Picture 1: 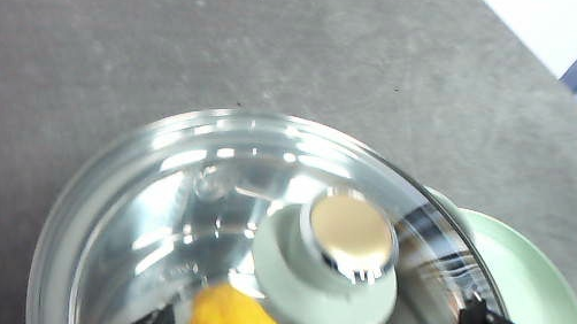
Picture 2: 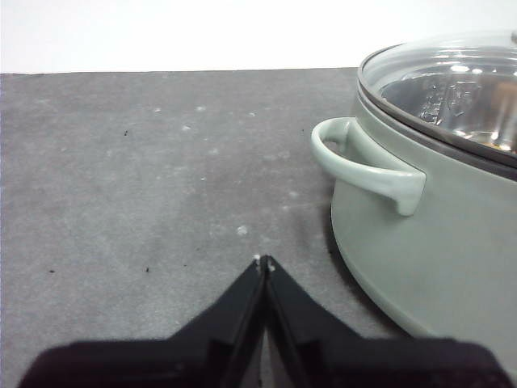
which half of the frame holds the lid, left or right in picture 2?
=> right
